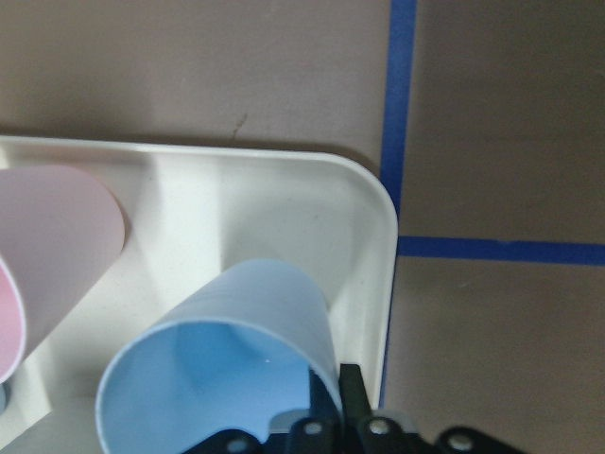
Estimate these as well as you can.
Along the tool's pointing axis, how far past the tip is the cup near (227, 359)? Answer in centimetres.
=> 3.8 cm
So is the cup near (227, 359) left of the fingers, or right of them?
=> left
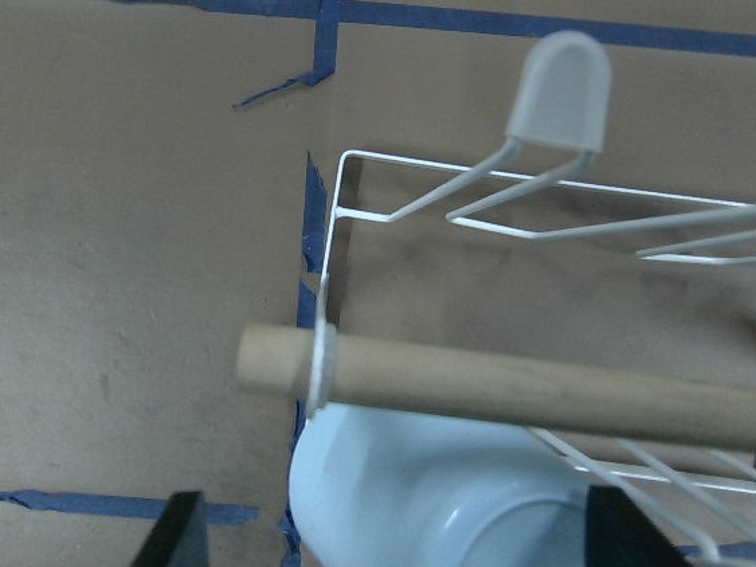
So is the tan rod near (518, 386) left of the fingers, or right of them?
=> right
